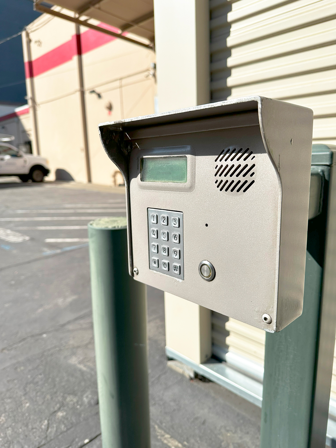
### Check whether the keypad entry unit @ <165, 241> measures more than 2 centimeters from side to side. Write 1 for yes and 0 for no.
1

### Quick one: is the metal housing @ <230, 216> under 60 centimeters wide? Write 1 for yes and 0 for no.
1

